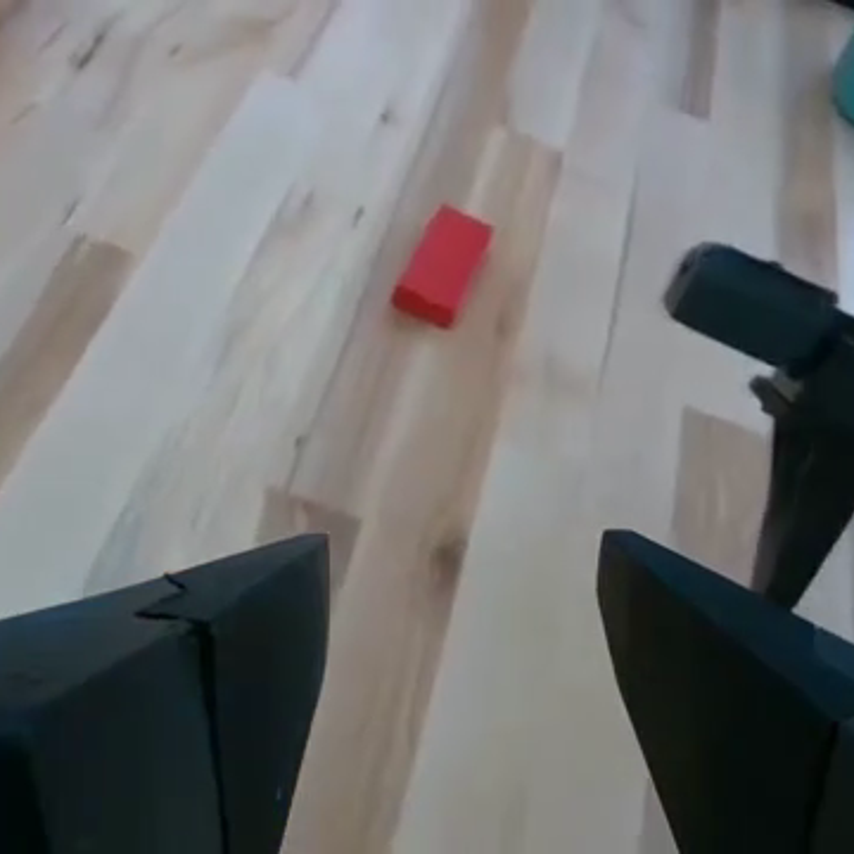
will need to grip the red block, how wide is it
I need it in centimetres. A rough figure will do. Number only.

3

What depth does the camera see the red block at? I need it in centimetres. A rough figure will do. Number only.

36

